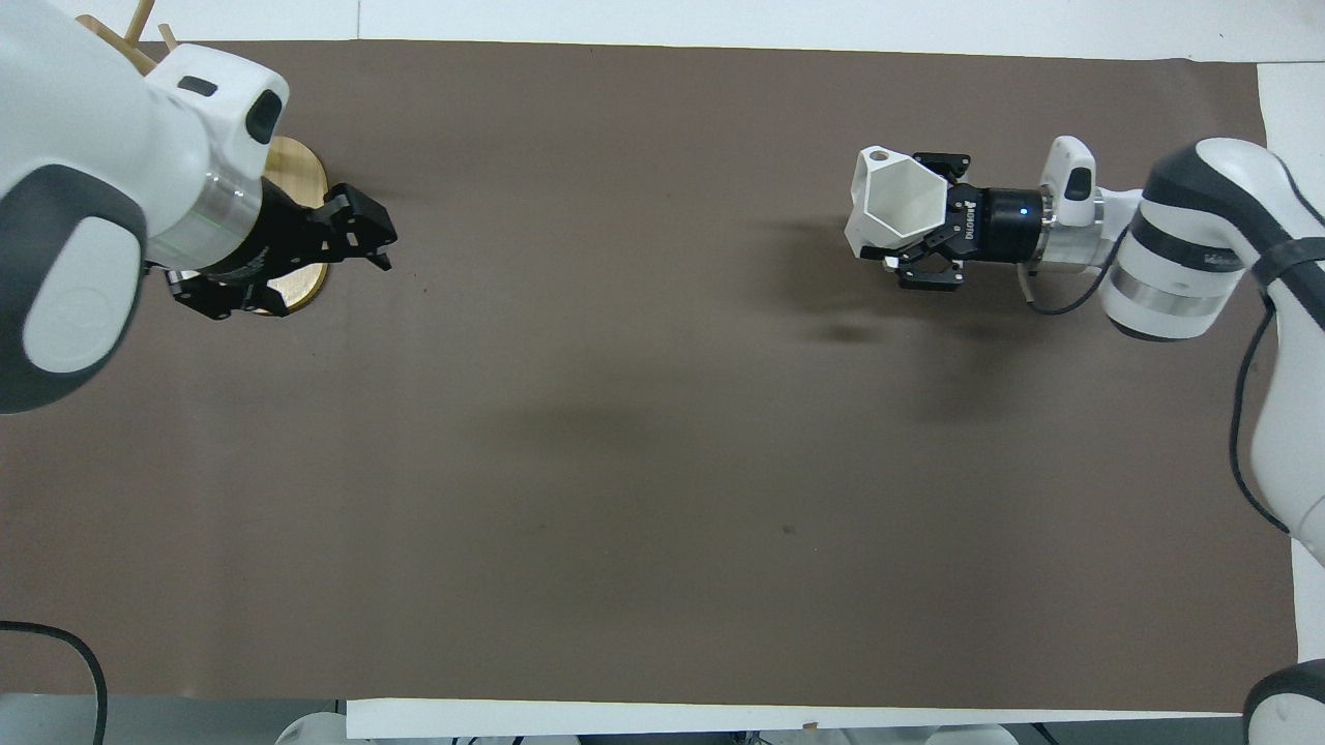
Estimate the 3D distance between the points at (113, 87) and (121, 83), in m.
0.006
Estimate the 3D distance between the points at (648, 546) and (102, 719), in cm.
154.4
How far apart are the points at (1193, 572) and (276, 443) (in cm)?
110.1
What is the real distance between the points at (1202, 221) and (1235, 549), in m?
0.51
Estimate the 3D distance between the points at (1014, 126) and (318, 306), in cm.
88.7
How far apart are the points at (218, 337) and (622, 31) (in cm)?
62.3
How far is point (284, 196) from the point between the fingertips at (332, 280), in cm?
13.3
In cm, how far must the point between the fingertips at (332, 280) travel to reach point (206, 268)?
15.8
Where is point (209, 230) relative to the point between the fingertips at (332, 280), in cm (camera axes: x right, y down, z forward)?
2.5, -0.2, -19.7
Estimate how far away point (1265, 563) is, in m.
0.84
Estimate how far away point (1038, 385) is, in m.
0.85
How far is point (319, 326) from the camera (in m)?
0.85
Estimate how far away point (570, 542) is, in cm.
83.9
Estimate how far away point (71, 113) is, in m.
0.29
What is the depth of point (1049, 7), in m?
0.90
